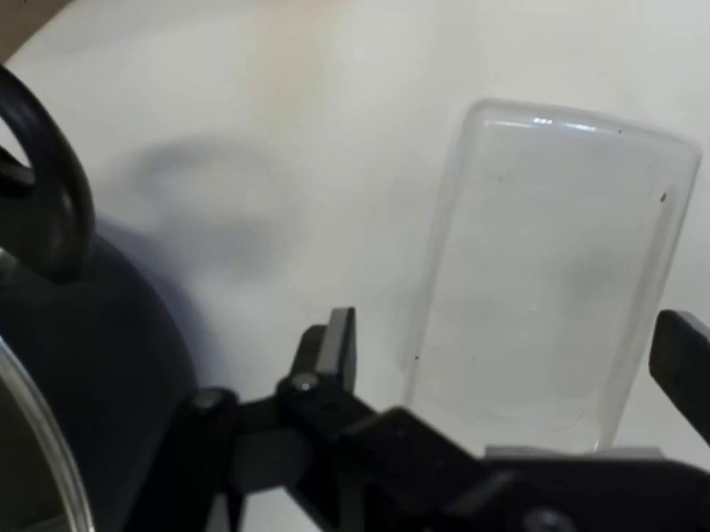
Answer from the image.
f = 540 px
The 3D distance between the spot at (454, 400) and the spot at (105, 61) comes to 24.0 cm.
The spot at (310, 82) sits 25.5 cm from the camera.
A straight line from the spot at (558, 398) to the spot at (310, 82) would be 19.1 cm long.
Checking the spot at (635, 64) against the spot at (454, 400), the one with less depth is the spot at (635, 64).
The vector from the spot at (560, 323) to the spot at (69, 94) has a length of 26.6 cm.
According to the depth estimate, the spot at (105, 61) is 27.7 cm from the camera.
